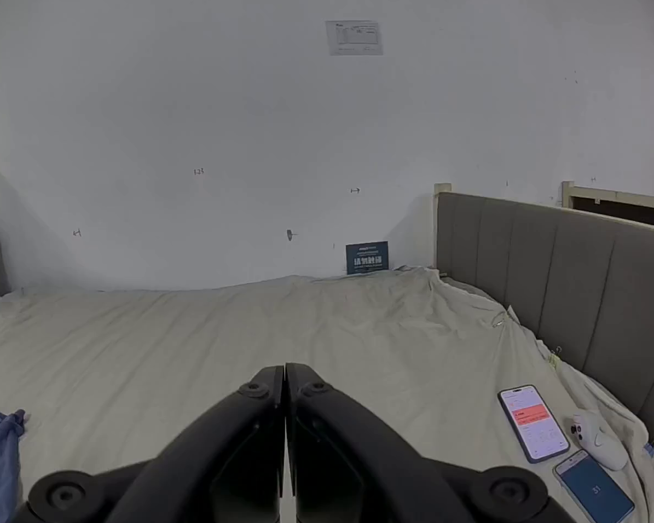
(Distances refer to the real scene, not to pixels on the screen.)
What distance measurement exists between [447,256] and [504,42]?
1.099 m

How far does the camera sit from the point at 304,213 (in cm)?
119.5

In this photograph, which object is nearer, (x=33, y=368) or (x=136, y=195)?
(x=33, y=368)

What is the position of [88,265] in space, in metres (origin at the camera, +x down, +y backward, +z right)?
(0.042, -1.128, -1.067)

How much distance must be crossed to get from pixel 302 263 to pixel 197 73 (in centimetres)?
88.2

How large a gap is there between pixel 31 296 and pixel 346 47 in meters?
1.739

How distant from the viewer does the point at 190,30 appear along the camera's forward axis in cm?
93.1

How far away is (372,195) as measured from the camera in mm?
1210

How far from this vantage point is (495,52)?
110.3cm

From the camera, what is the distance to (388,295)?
38.02 inches

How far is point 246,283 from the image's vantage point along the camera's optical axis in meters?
1.239

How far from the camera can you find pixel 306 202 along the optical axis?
1185 millimetres

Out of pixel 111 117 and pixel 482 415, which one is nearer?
pixel 482 415

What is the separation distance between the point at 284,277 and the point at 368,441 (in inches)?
47.11

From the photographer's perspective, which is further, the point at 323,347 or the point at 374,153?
the point at 374,153

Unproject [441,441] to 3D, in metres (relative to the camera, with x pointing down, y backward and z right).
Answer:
(0.279, -0.416, 0.183)

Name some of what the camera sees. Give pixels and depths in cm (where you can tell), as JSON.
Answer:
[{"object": "lit screen", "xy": [532, 429], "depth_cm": 39.0}, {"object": "grey padded headboard", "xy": [606, 296]}, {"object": "blue screen", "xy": [595, 492]}, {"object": "white wall", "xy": [220, 97], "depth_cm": 103.2}]

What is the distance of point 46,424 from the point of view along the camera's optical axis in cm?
37.2
